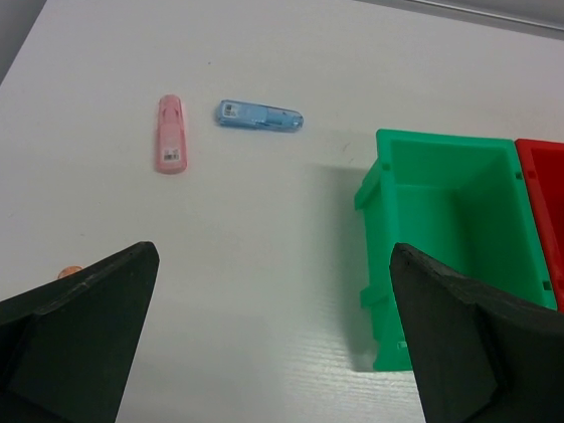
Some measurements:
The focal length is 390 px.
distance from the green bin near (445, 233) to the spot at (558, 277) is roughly 0.104 m
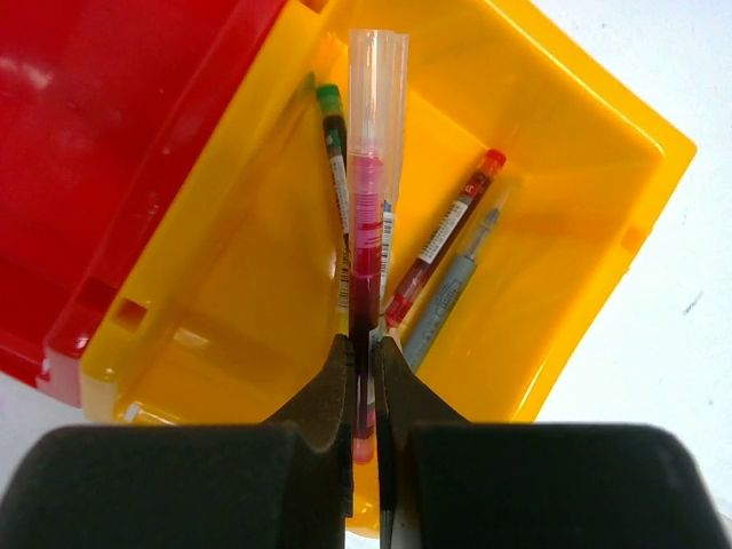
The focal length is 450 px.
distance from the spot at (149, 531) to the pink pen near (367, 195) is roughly 0.096 m
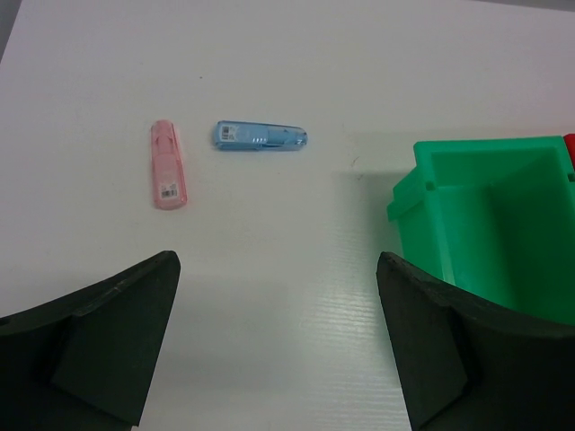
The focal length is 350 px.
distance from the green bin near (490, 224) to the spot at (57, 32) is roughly 0.460 m
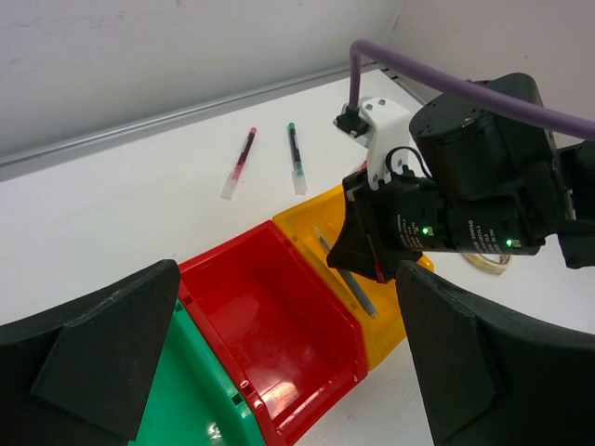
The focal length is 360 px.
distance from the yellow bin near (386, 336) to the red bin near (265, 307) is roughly 0.132 m
